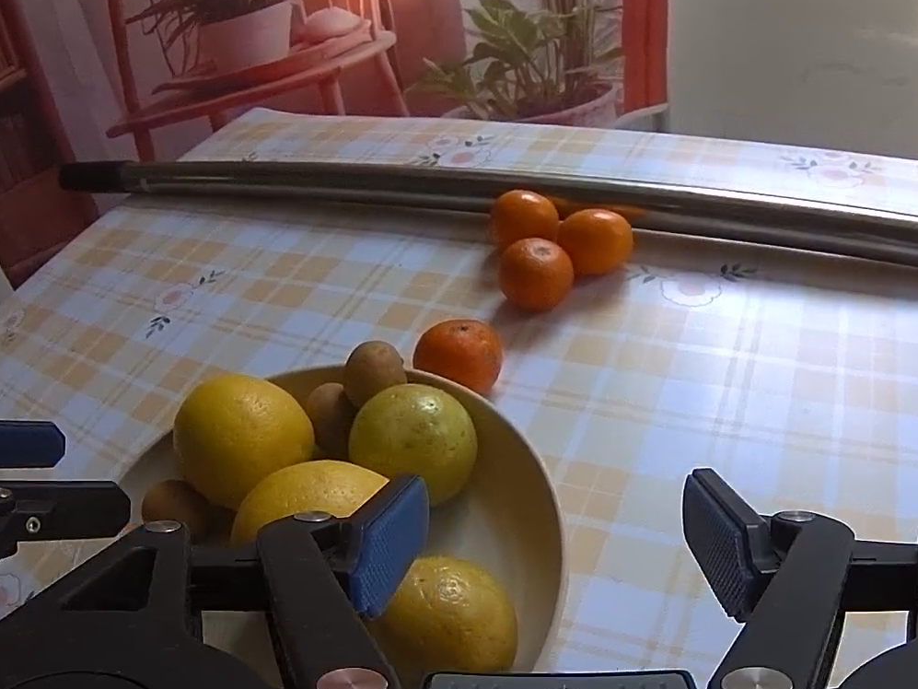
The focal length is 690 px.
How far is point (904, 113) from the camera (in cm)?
129.7
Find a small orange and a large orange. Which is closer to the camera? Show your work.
Small orange: at (461, 349), depth ≈ 29.4 cm
Large orange: at (595, 238), depth ≈ 35.6 cm
Comparison: 29.4 < 35.6
Closer: small orange
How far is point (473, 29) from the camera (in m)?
1.036
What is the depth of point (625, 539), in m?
0.245
